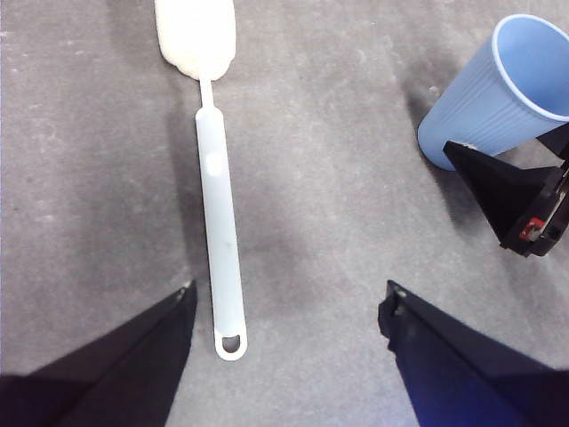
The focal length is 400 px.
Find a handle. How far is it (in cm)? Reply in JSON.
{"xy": [229, 328], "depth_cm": 24.4}
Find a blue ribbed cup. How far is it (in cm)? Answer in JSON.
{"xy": [507, 98], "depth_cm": 26.9}
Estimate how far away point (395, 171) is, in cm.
33.9
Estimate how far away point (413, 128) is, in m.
0.362
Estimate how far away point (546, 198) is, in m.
0.262
